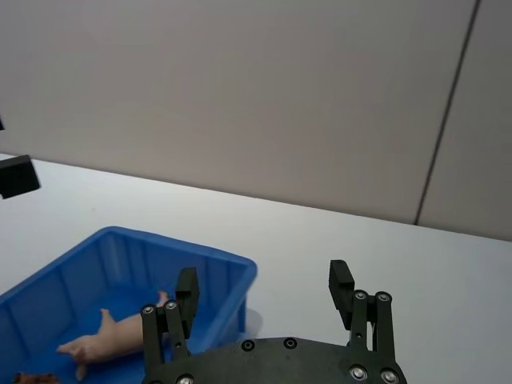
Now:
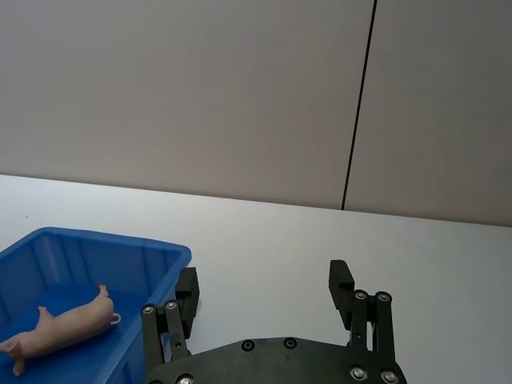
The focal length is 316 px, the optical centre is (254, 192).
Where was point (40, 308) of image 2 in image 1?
[103, 310]
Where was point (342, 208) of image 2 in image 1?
[415, 223]
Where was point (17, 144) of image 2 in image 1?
[87, 138]
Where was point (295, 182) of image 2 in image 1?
[365, 191]
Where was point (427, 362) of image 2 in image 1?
out of view
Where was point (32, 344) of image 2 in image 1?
[94, 350]
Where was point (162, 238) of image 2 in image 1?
[221, 243]
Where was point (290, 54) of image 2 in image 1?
[371, 49]
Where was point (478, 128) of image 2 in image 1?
out of view
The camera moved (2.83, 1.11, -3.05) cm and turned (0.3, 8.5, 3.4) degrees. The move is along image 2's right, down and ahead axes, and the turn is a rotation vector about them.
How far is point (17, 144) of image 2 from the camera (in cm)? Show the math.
Same point in image 1: (87, 138)
Lens distortion: small
With the camera's turn undone = (87, 138) rotated by (-0.3, -8.5, -3.4) degrees = (18, 147)
Parallax in y = 147 - 144 = 3 px, too small to triangulate
Estimated depth: about 62.3 cm
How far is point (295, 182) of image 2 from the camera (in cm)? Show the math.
Same point in image 1: (365, 191)
Lens distortion: small
With the camera's turn undone = (365, 191) rotated by (-0.3, -8.5, -3.4) degrees = (314, 188)
Parallax in x = 314 - 295 = 19 px
Pixels from centre = 314 - 254 = 60 px
Depth = (focal length * move right - pixels from centre * move ahead) / parallax = (316 * 2.83 - 60 * (-3.05)) / 19 = (894.28 - (-183)) / 19 = 1077.28 / 19 = 56.7 cm
